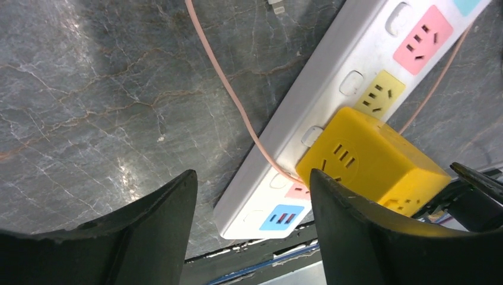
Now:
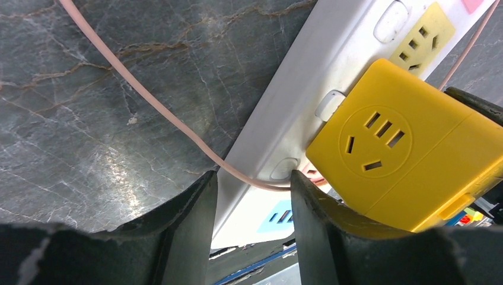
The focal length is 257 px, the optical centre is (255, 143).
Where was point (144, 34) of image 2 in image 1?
[175, 85]
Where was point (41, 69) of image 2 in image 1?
[112, 105]
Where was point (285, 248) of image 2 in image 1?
[275, 257]
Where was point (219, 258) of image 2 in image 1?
[216, 257]
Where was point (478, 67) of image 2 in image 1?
[444, 112]
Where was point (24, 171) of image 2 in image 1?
[87, 168]
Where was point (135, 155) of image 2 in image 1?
[160, 163]
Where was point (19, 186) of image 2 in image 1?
[82, 178]
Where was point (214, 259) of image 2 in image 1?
[211, 258]
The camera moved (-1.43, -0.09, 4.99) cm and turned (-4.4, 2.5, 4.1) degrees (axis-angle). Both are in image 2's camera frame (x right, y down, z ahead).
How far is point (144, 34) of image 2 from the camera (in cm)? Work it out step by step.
Same point in image 1: (175, 85)
Lens distortion: small
With the camera's turn undone = (175, 85) rotated by (4.4, -2.5, -4.1) degrees = (156, 69)
Parallax in y = 69 − 34 = 35 px
Pixels from centre = 69 − 143 = -74 px
Depth = (focal length × move down − pixels from centre × move ahead) ÷ parallax = (257 × (-0.09) − (-74) × 4.99) ÷ 35 = (-23.13 − (-369.26)) ÷ 35 = 346.13 ÷ 35 = 9.9 cm
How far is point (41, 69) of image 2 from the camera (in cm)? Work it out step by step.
Same point in image 1: (112, 105)
Lens distortion: small
With the camera's turn undone = (112, 105) rotated by (4.4, -2.5, -4.1) degrees = (92, 95)
Parallax in x = 92 − 41 = 51 px
Pixels from centre = 92 − 255 = -163 px
Depth = (focal length × move right − pixels from centre × move ahead) ÷ parallax = (257 × (-1.43) − (-163) × 4.99) ÷ 51 = (-367.51 − (-813.37)) ÷ 51 = 445.86 ÷ 51 = 8.7 cm
